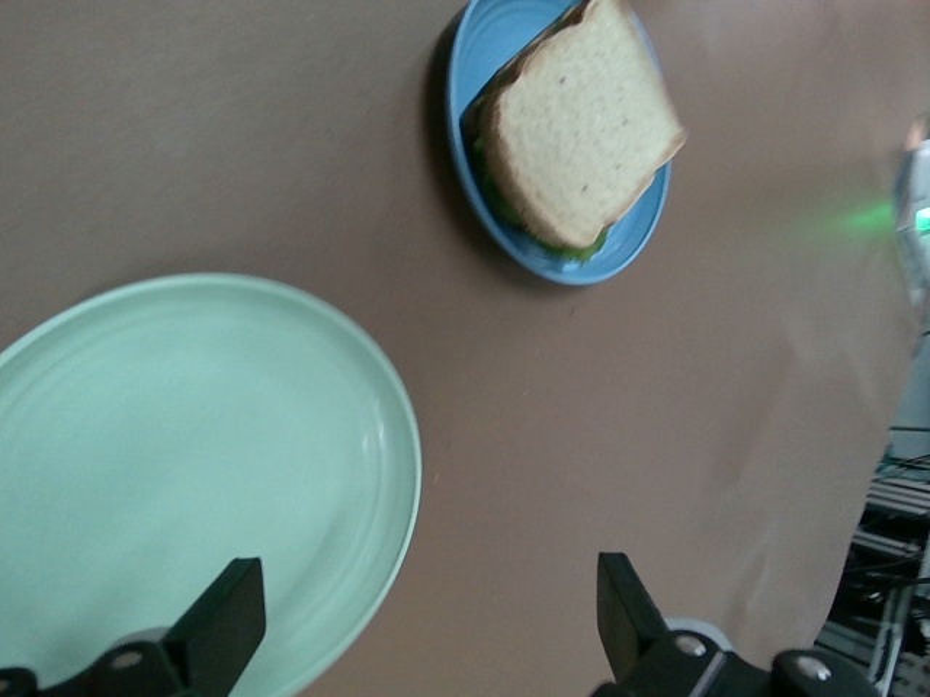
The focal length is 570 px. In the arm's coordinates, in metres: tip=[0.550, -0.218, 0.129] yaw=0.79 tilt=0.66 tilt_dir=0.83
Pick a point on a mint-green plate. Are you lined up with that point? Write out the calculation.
Mint-green plate: pixel (175, 465)
Where the gripper would land, going straight down: (272, 468)
Error right in the picture ≈ -0.044 m
Error up in the picture ≈ 0.009 m
Picture right, in the arm's axes = (cos(yaw), sin(yaw)) = (cos(0.79), sin(0.79)) = (0.704, 0.710)
Picture up, in the arm's axes = (-sin(yaw), cos(yaw)) = (-0.710, 0.704)
Move = error right · picture right + error up · picture up = -0.044 · (0.704, 0.710) + 0.009 · (-0.710, 0.704) = (-0.037, -0.025) m
Goal = tip + move = (0.550, -0.218) + (-0.037, -0.025) = (0.513, -0.243) m
Distance to move = √((-0.037)² + (-0.025)²) = 0.045 m
Lined up (within 0.02 m)? 0.045 ≥ 0.02, so no
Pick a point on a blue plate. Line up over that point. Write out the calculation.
Blue plate: pixel (480, 45)
Where the gripper would land, going straight down: (272, 468)
Error right in the picture ≈ 0.133 m
Error up in the picture ≈ 0.237 m
Picture right, in the arm's axes = (cos(yaw), sin(yaw)) = (cos(0.79), sin(0.79)) = (0.704, 0.710)
Picture up, in the arm's axes = (-sin(yaw), cos(yaw)) = (-0.710, 0.704)
Move = error right · picture right + error up · picture up = 0.133 · (0.704, 0.710) + 0.237 · (-0.710, 0.704) = (-0.075, 0.261) m
Goal = tip + move = (0.550, -0.218) + (-0.075, 0.261) = (0.475, 0.043) m
Distance to move = √((-0.075)² + 0.261²) = 0.272 m
Lined up already (within 0.02 m)? 0.272 ≥ 0.02, so no
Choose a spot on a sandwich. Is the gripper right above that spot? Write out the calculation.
Sandwich: pixel (580, 124)
Where the gripper would land, going straight down: (272, 468)
Error right in the picture ≈ 0.160 m
Error up in the picture ≈ 0.181 m
Picture right, in the arm's axes = (cos(yaw), sin(yaw)) = (cos(0.79), sin(0.79)) = (0.704, 0.710)
Picture up, in the arm's axes = (-sin(yaw), cos(yaw)) = (-0.710, 0.704)
Move = error right · picture right + error up · picture up = 0.160 · (0.704, 0.710) + 0.181 · (-0.710, 0.704) = (-0.016, 0.241) m
Goal = tip + move = (0.550, -0.218) + (-0.016, 0.241) = (0.534, 0.023) m
Distance to move = √((-0.016)² + 0.241²) = 0.242 m
Lined up (within 0.02 m)? 0.242 ≥ 0.02, so no
